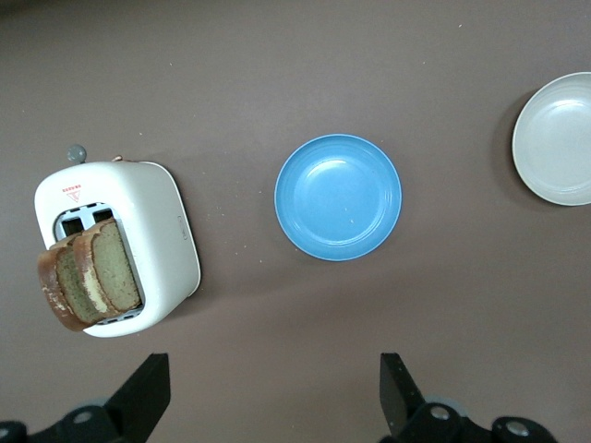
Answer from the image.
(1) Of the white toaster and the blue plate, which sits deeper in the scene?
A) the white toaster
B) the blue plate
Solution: B) the blue plate
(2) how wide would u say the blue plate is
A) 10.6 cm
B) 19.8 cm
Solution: B) 19.8 cm
